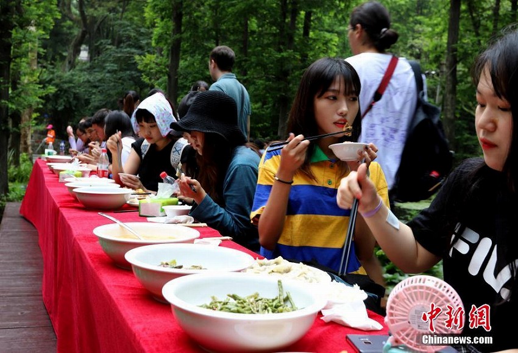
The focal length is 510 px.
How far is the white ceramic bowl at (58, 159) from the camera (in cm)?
725.8
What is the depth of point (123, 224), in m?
1.966
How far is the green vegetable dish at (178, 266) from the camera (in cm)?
158.8
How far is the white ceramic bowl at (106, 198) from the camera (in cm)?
315.0
